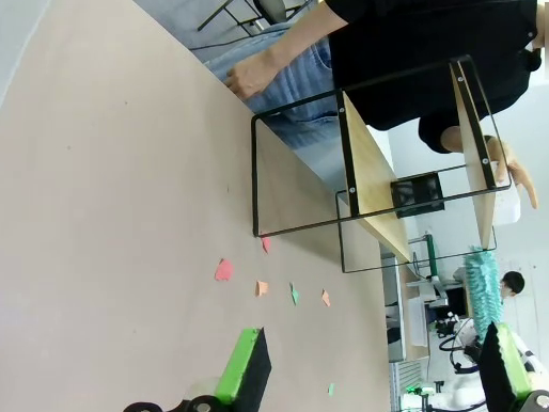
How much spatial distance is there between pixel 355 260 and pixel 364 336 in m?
0.203

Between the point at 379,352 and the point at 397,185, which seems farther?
the point at 379,352

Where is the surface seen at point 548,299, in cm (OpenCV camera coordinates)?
(240.0, 78.3, 271.1)

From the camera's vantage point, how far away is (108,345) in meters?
0.305

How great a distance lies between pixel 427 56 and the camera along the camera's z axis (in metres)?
0.679

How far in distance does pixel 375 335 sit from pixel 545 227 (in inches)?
112.67

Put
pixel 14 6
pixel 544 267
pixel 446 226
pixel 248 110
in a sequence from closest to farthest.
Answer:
1. pixel 248 110
2. pixel 14 6
3. pixel 544 267
4. pixel 446 226

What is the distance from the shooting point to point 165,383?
0.350 m

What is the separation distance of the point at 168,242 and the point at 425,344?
2384 mm

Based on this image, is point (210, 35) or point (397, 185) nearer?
point (397, 185)

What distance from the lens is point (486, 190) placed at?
42.5cm

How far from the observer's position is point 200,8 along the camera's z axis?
2.349m

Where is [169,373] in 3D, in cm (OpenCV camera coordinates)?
(-10.8, 16.9, 35.8)

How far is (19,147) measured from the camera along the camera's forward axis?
26.6 centimetres

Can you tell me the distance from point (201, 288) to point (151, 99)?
22.8cm

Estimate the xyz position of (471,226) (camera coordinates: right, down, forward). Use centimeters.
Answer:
(185.6, 17.8, 331.9)

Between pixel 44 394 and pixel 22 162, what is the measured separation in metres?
0.185

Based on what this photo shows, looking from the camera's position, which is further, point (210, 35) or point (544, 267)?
point (544, 267)

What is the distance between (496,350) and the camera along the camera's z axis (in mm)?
105

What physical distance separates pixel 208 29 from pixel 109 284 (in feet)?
7.960

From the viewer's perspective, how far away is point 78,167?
1.042 feet

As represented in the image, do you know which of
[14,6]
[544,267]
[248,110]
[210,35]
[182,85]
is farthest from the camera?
[544,267]

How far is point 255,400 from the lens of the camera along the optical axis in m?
0.112
